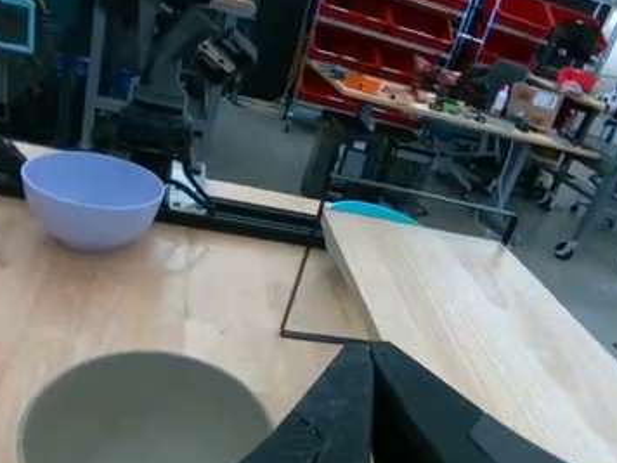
Up or down, going by the wrist camera, to point the end effector at the olive-grey bowl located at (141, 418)? down
